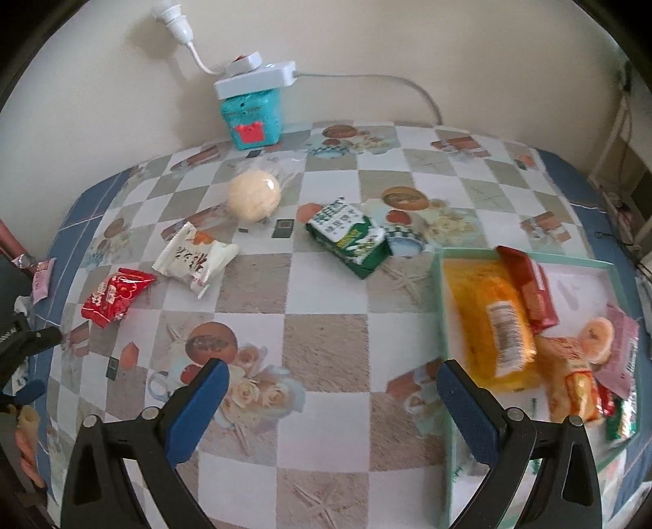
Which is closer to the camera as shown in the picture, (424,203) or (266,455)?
(266,455)

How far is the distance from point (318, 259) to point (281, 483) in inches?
7.46

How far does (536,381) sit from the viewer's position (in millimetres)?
135

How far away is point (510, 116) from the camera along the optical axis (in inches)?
11.57

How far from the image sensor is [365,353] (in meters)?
0.183

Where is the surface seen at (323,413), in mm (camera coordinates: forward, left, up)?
(163, 5, -90)

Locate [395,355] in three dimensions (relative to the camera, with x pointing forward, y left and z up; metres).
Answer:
(0.180, -0.049, -0.051)

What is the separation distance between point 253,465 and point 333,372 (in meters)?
0.097

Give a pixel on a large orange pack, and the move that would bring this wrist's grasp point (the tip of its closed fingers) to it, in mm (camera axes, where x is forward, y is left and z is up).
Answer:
(493, 322), offset (12, -108, 13)

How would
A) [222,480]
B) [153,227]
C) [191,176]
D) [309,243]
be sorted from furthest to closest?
[191,176]
[153,227]
[309,243]
[222,480]

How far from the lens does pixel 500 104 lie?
0.280 meters

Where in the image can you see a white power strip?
(257, 75)

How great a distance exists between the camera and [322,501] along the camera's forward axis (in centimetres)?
13.0

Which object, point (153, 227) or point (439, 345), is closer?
point (439, 345)

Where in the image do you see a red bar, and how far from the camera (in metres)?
(530, 289), 0.153 metres

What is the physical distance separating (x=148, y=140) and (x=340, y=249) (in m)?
0.481

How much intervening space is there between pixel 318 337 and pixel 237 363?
69 millimetres

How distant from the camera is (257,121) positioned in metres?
0.286

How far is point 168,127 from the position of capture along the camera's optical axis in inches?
12.94

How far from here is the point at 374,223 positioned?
0.675ft

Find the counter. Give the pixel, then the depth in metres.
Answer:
[326,338], 0.190 metres
